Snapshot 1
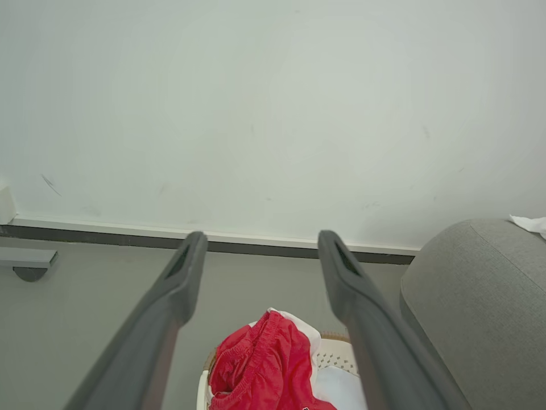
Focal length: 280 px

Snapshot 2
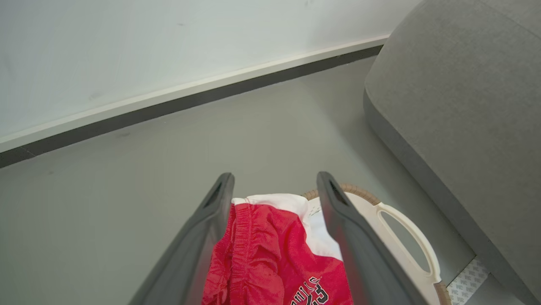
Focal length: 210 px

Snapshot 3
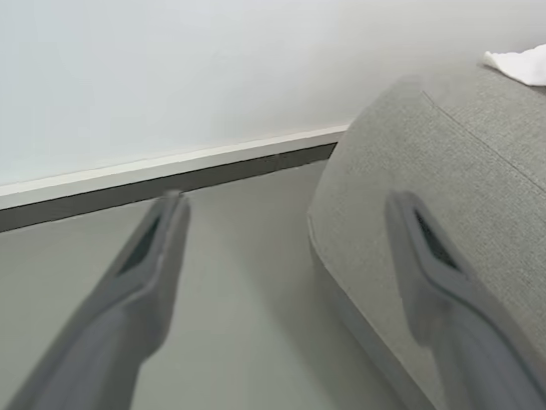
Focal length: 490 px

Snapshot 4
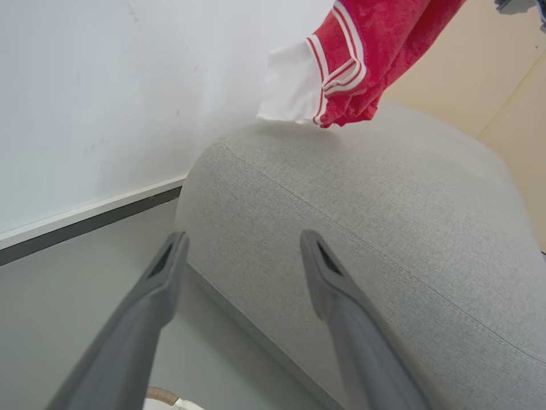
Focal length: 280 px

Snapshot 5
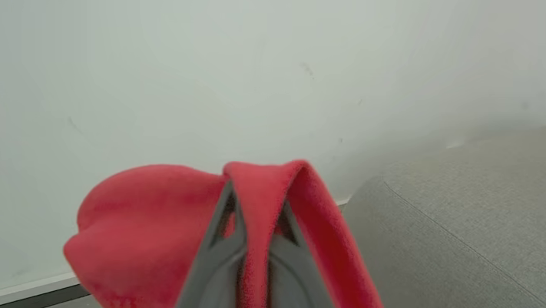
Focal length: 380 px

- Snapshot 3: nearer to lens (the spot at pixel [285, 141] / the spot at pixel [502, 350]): the spot at pixel [502, 350]
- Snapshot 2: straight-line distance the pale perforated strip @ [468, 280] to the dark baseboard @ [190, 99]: 73.4 cm
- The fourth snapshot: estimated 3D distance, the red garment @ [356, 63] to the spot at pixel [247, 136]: 17.7 cm
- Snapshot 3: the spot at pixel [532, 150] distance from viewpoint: 38.8 cm
